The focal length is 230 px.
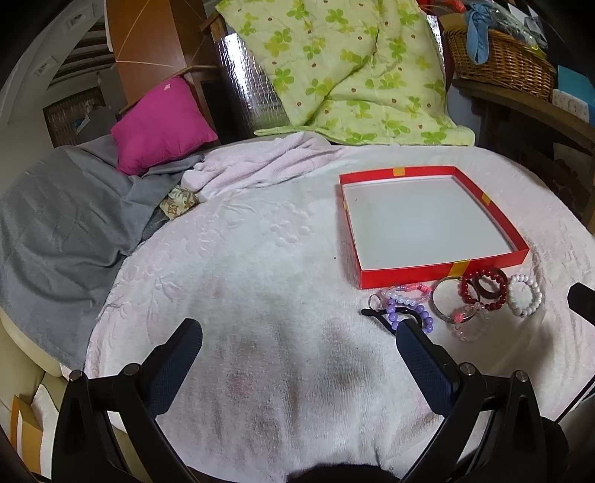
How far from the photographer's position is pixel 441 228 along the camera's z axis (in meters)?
0.296

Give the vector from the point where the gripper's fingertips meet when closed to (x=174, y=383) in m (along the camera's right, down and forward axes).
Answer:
(-0.050, 0.018, -0.058)

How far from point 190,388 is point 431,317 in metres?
0.284

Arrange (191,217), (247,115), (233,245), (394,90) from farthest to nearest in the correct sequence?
(247,115)
(394,90)
(191,217)
(233,245)

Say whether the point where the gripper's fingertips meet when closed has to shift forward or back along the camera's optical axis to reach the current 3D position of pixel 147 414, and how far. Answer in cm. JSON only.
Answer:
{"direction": "back", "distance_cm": 8.8}

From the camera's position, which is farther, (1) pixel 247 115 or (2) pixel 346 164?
(1) pixel 247 115

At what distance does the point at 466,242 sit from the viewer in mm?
265

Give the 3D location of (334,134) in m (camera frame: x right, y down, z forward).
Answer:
(0.128, -0.413, 0.696)

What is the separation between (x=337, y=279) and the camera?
0.283m

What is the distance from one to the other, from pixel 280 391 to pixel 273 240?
0.756 feet

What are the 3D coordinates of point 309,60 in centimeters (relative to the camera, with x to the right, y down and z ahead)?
(4.7, -77.7, 66.3)

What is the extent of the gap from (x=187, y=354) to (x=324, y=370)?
0.506 feet

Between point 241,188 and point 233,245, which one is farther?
point 241,188

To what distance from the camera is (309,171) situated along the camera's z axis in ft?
1.915

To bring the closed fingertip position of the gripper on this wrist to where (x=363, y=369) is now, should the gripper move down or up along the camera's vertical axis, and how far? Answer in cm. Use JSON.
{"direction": "down", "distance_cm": 7.5}

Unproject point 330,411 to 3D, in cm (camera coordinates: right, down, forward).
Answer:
(3.1, 14.4, 17.4)

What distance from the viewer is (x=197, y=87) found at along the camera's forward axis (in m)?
0.673

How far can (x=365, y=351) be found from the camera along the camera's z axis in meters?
0.207

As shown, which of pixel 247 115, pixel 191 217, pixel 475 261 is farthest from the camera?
pixel 247 115

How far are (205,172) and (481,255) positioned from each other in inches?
27.32

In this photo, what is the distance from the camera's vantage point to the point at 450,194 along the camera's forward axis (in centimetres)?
35.1

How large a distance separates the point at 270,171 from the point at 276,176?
0.070 ft

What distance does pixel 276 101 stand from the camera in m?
0.857

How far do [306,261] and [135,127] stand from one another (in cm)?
81.7

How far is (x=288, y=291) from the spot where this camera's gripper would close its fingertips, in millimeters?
156

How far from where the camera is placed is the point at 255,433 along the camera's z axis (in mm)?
173

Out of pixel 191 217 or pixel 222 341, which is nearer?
pixel 222 341
